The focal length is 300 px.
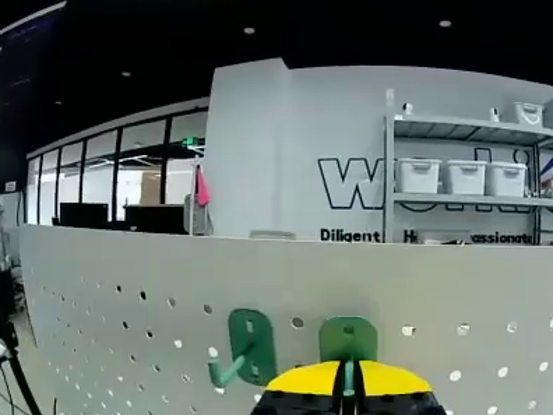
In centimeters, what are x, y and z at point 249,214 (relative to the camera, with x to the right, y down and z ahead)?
(-24.9, 6.2, 269.0)

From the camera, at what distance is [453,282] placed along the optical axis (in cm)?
10.6

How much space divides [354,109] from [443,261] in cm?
268.0

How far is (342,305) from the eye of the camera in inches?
4.84

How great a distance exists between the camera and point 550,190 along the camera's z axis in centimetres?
172.7

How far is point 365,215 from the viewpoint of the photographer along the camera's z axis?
250.2 centimetres

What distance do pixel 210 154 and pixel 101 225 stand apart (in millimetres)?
1290

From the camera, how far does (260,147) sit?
8.846 ft

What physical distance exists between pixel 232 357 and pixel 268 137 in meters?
2.642

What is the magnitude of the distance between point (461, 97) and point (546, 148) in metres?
1.020

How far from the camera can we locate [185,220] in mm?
2706

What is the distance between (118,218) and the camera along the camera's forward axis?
13.163 feet

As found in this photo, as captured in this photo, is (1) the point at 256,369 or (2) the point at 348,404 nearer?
(2) the point at 348,404

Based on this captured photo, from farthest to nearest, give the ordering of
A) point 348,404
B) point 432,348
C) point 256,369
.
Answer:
point 256,369 → point 432,348 → point 348,404

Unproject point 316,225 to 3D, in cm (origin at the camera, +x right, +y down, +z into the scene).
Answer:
(35.5, 16.2, 261.6)

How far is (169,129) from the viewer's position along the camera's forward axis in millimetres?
3803

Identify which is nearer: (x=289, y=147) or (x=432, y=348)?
(x=432, y=348)

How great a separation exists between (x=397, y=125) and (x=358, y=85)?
2.483ft

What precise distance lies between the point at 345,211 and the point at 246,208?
0.895 metres

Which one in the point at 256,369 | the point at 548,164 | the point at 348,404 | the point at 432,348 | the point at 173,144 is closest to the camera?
the point at 348,404

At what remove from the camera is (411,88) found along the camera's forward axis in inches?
93.93

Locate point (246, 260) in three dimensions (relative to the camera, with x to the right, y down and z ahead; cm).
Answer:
(-1.5, 2.5, 13.9)

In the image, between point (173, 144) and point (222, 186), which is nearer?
point (222, 186)
